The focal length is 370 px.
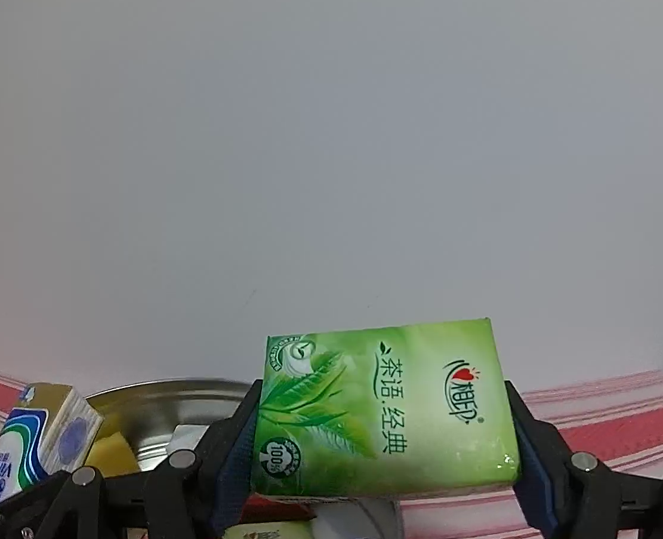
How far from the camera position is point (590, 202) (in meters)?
0.25

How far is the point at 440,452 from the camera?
90mm

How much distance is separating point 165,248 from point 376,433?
276 mm

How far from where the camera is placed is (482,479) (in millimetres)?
81

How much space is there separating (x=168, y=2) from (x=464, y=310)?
37.2 centimetres

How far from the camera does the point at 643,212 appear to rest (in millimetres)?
240

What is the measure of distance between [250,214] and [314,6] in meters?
0.17

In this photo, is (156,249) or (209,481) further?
(156,249)

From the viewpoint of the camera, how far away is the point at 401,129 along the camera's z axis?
0.25 m

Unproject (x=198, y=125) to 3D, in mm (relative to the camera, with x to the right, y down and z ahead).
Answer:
(-109, -114, 263)

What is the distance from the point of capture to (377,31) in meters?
0.22

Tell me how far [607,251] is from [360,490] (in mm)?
305

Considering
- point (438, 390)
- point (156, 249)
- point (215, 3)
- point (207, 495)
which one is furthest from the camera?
point (156, 249)

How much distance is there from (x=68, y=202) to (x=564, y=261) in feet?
1.57

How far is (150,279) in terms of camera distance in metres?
0.32

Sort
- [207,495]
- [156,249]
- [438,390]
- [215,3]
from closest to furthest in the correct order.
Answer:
[207,495] → [438,390] → [215,3] → [156,249]

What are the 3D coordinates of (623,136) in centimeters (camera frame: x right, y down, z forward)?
(24.2, -11.7, 22.0)

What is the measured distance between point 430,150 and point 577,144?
0.13 m

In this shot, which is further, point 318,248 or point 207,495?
point 318,248

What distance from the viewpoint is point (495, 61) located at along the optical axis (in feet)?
0.72

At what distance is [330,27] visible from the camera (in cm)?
22.6

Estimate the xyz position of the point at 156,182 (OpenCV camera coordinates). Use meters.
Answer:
(-0.153, -0.075, 0.286)

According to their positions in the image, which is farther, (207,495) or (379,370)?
(379,370)
